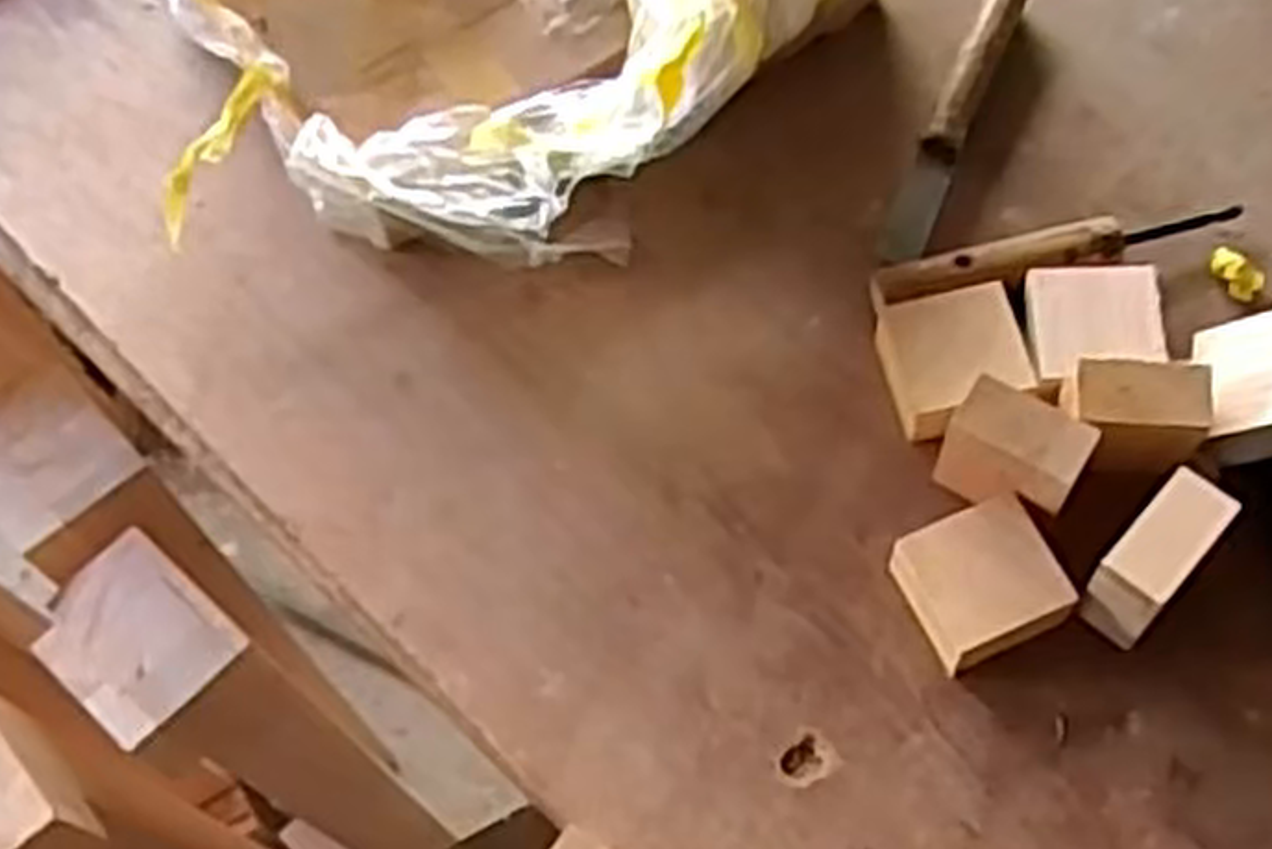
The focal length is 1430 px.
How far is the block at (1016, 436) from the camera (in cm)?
63.2
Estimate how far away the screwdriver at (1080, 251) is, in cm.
70.9
